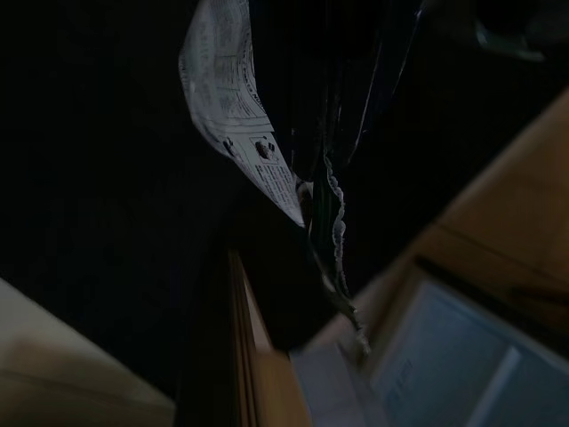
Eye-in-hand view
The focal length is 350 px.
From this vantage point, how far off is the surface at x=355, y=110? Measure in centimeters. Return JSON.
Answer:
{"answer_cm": 7.5}
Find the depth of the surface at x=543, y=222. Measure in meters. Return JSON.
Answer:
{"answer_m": 0.836}
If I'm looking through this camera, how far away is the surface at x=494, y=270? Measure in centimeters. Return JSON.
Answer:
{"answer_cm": 83.4}
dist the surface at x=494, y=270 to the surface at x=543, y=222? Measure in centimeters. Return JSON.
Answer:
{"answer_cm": 16.4}
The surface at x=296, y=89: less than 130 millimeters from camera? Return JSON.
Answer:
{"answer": true}
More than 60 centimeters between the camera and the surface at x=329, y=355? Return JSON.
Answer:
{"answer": true}
